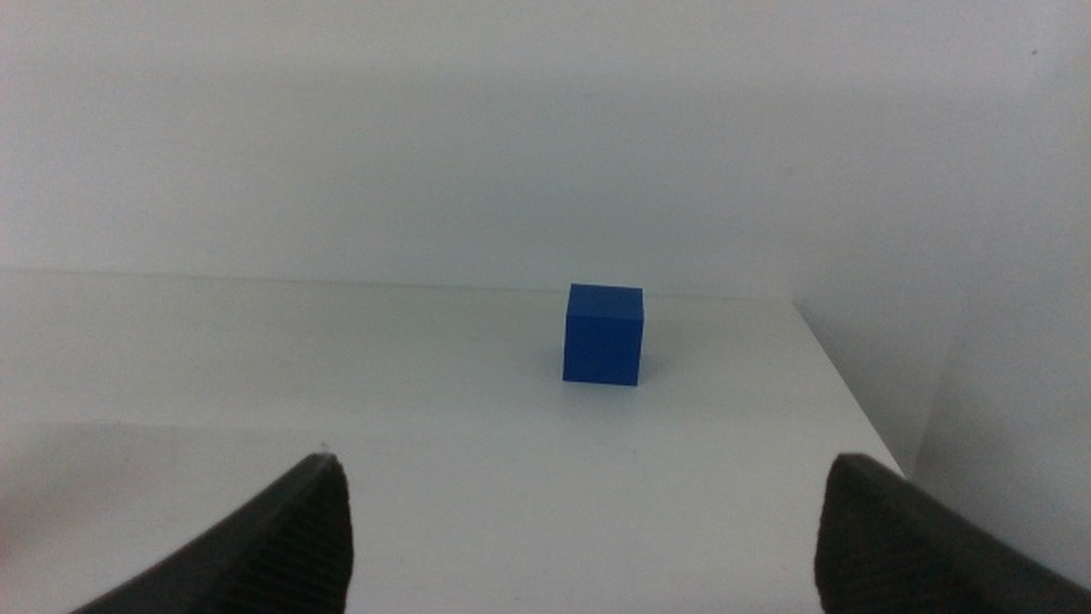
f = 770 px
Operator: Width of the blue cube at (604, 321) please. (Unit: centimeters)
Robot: It measures about 4.8 centimeters.
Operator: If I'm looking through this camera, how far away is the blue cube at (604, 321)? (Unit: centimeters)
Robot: I'd say 49.3 centimeters.
